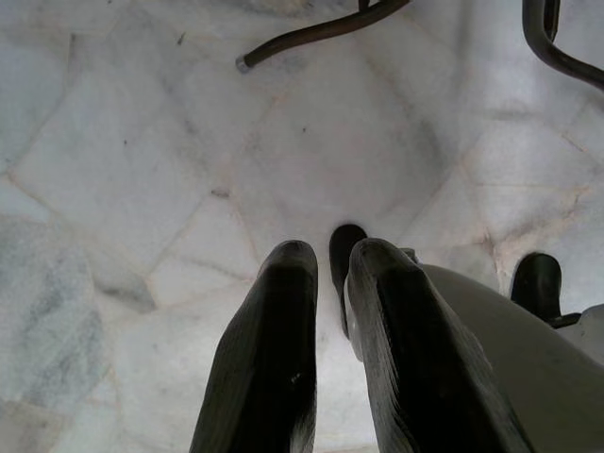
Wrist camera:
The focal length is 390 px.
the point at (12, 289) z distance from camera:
27.2in
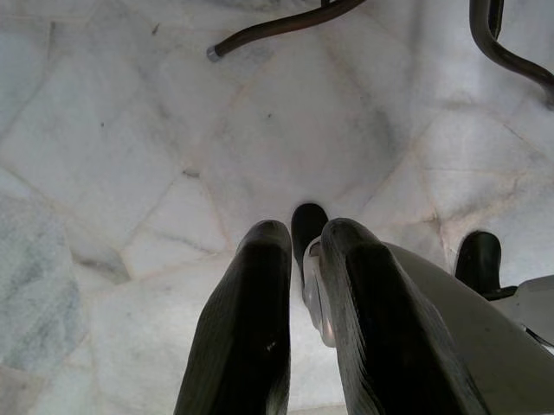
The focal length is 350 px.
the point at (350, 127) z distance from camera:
25.8in
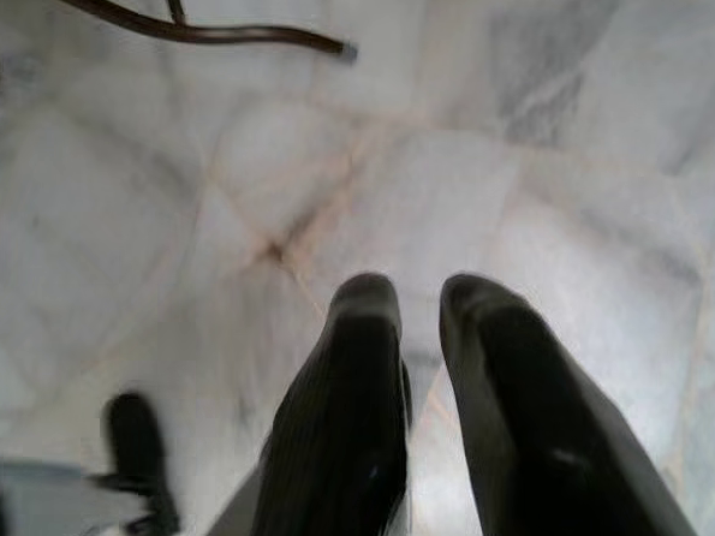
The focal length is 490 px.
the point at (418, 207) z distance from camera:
26.1in
